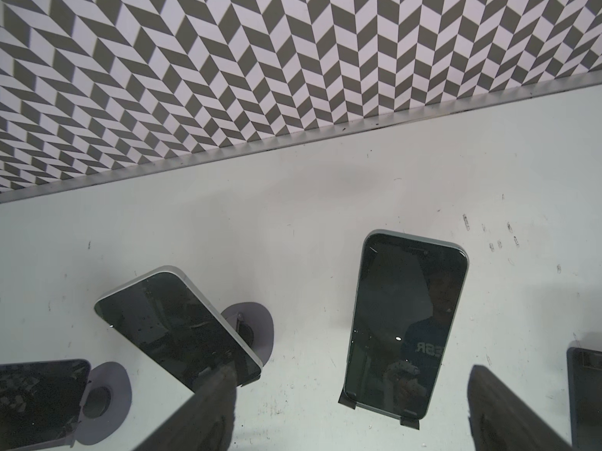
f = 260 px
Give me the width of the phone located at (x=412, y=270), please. Approx. 6.9 centimetres.
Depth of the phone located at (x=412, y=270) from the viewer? Approx. 18.2 centimetres.
